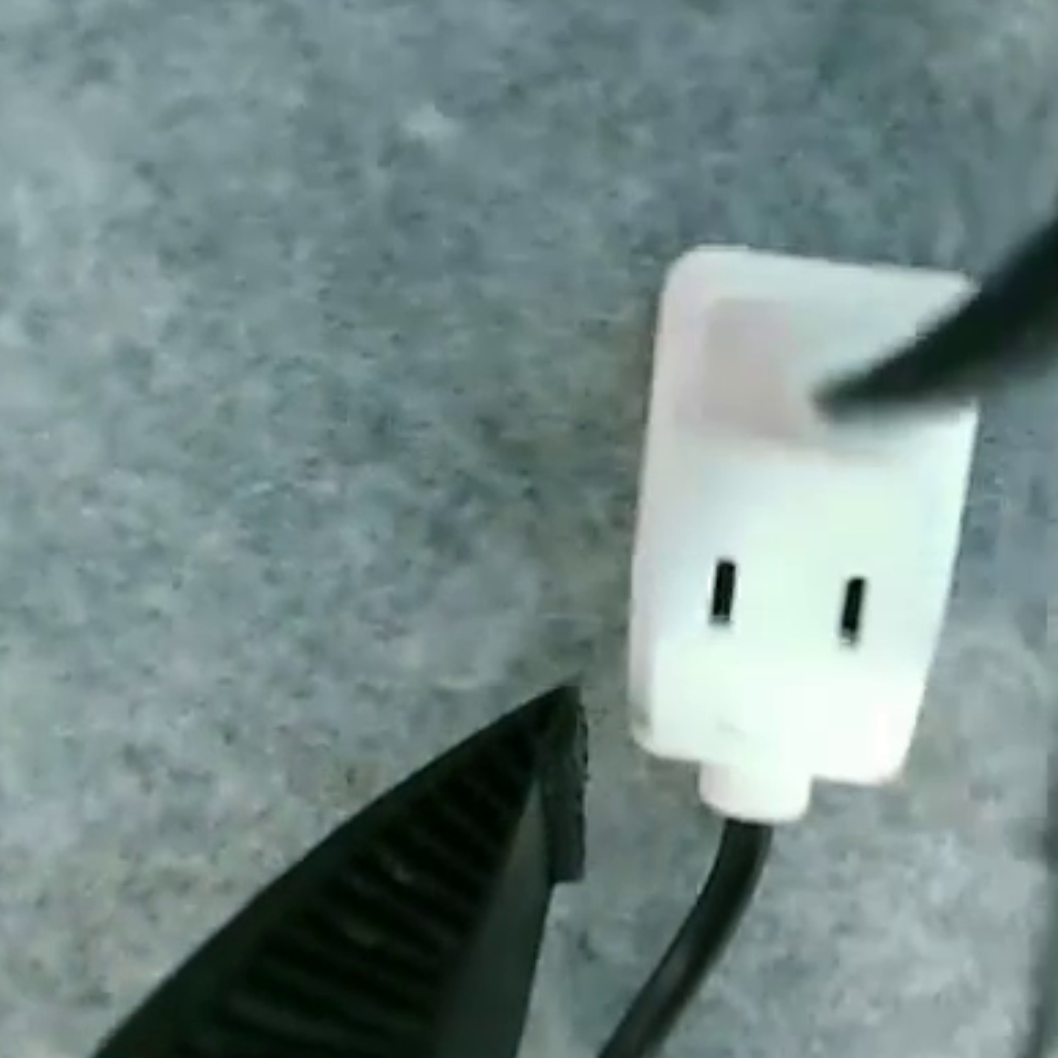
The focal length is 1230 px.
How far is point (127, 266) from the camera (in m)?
0.165
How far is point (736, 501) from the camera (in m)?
0.120
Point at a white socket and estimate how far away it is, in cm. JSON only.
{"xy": [791, 586], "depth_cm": 12.1}
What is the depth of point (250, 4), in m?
0.155
